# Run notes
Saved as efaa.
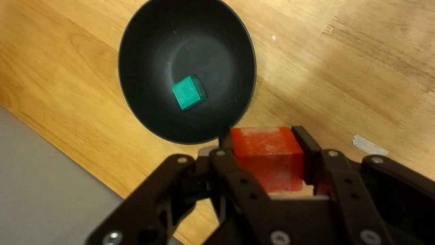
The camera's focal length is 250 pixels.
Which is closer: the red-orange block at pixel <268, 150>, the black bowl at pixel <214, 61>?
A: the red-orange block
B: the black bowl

A

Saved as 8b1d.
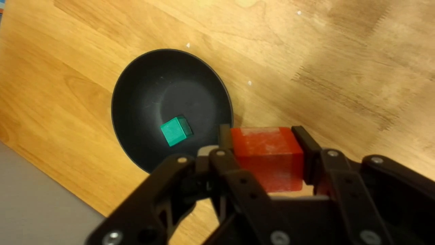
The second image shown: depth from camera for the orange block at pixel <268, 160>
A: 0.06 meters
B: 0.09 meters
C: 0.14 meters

C

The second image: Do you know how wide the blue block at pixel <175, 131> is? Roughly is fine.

0.04 meters

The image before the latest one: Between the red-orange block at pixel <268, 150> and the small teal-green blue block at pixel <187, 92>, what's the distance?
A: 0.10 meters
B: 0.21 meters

B

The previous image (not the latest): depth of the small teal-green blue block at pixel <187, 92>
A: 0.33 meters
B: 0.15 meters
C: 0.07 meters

A

